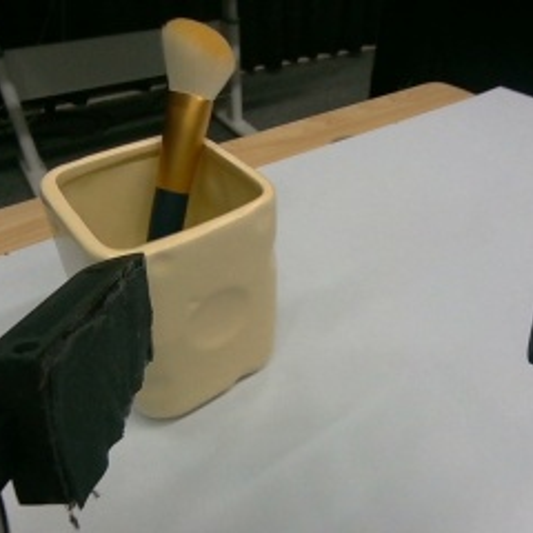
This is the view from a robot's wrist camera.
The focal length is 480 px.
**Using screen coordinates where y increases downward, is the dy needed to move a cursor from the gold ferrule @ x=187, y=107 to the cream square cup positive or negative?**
positive

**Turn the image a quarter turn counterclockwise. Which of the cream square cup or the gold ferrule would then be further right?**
the cream square cup

